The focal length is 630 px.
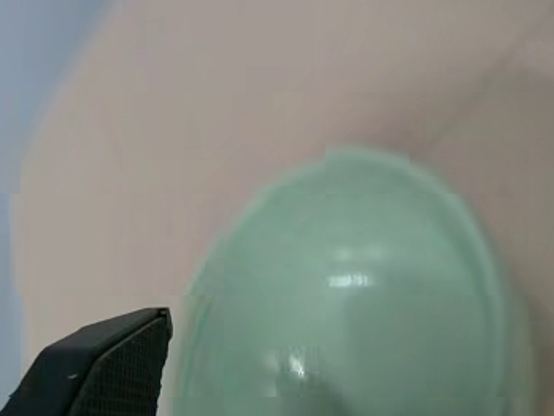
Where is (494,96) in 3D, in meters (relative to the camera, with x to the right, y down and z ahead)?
(0.087, -0.044, 0.249)

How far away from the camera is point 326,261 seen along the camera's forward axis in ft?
0.74

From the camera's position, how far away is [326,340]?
22.0cm

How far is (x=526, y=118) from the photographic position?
0.772 ft

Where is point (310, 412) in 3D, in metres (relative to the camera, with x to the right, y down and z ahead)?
(0.012, 0.071, 0.213)

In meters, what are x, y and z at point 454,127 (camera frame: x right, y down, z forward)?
(0.072, -0.032, 0.252)

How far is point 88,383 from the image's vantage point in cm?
7.1

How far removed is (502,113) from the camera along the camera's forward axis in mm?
243

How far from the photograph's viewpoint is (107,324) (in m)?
0.09

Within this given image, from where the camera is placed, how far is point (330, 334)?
220 mm

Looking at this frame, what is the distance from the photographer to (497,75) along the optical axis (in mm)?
252

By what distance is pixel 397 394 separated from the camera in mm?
193
